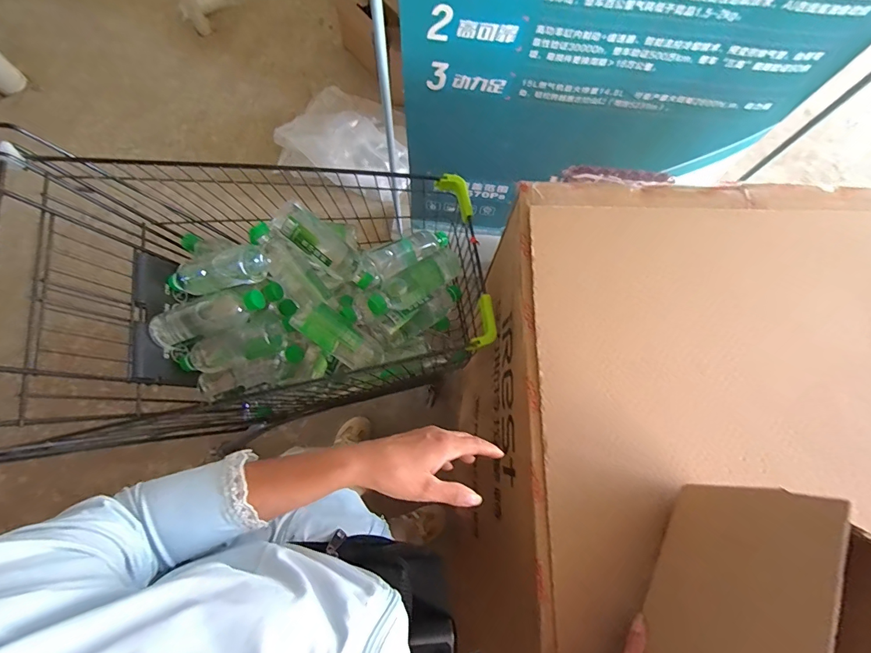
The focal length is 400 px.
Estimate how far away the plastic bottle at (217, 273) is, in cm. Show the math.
Edges: (167, 282), (267, 259)
Actual size ≈ 17.9 cm
Apparent size = √((267 − 167)² + (282 − 259)²) = 103 px
Distance = focal length × actual size / apparent size = 400 × 17.9 / 103 = 69.5 cm
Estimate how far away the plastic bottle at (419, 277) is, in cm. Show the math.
Edges: (370, 311), (459, 260)
Actual size ≈ 19.2 cm
Apparent size = √((459 − 370)² + (311 − 260)²) = 103 px
Distance = focal length × actual size / apparent size = 400 × 19.2 / 103 = 74.6 cm
